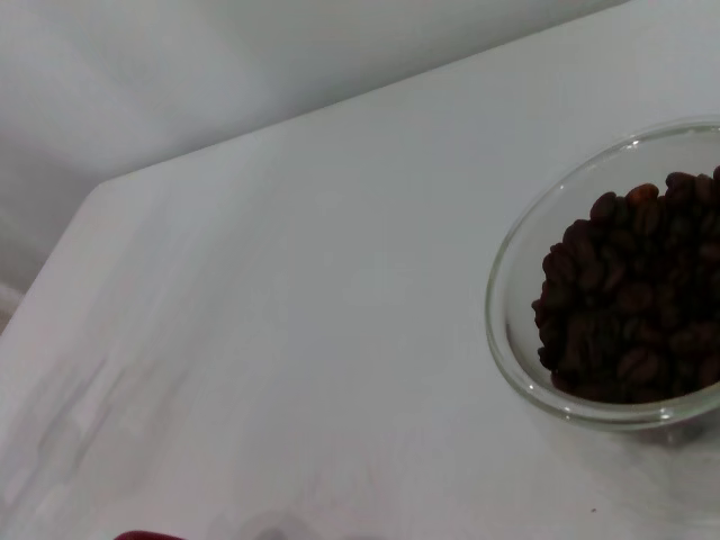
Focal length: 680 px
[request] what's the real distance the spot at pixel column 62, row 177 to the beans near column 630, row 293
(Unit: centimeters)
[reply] 73.8 cm
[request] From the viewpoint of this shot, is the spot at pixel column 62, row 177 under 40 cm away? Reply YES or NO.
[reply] NO
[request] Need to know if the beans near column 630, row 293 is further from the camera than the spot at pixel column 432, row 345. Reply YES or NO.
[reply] NO
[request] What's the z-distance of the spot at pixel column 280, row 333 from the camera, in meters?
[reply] 0.396 m
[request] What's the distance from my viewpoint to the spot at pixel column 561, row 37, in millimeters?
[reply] 375 mm
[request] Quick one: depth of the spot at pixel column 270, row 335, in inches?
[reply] 15.8 in
